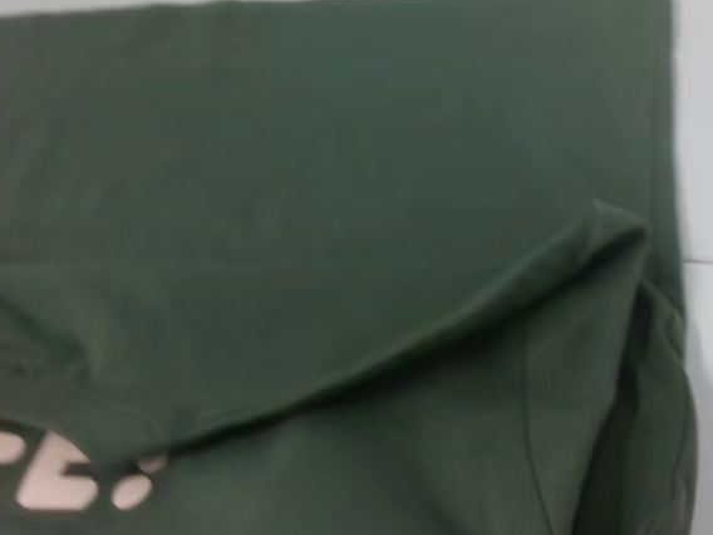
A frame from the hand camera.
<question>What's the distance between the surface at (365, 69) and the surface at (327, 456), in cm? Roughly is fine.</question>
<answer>Approx. 27 centimeters</answer>
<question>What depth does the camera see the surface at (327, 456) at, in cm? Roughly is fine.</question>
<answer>Approx. 27 centimeters</answer>
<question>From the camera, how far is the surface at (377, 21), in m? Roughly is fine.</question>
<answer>Approx. 0.51 meters</answer>
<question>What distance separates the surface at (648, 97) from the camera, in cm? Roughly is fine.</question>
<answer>Approx. 40 centimeters</answer>
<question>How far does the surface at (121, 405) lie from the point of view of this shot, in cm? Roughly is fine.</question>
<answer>Approx. 31 centimeters</answer>
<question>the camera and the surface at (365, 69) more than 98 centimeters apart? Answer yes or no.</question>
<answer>No</answer>
